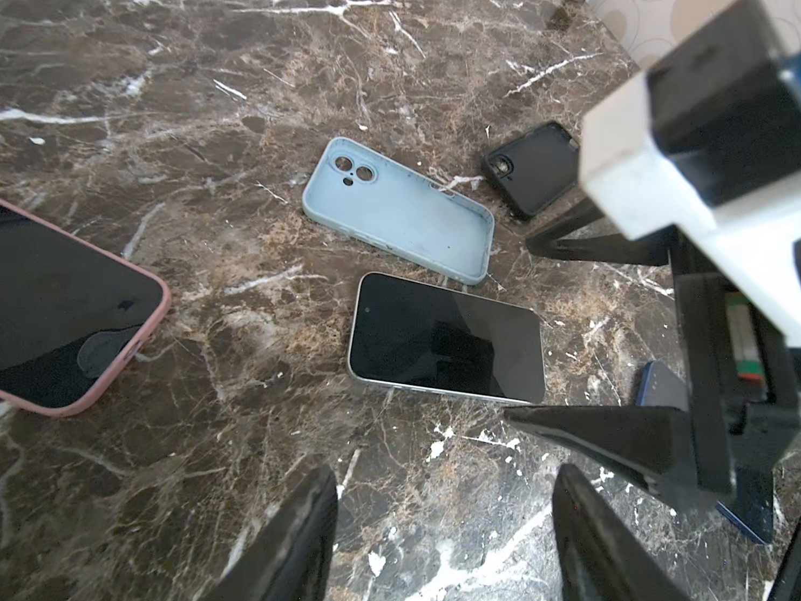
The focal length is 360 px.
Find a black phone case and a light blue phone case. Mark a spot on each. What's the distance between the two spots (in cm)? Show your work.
Black phone case: pixel (533, 168), depth ≈ 37.9 cm
Light blue phone case: pixel (396, 211), depth ≈ 29.3 cm
Difference in the image plane ≈ 14.3 cm
Depth difference = 37.9 − 29.3 = 8.6 cm
Distance = √(difference in the image plane² + depth difference²) = √(14.3² + 8.6²) = 16.7 cm
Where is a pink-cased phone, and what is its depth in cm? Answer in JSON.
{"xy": [72, 409], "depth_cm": 16.7}
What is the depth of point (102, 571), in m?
0.16
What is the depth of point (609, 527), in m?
0.07
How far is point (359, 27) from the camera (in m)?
0.38
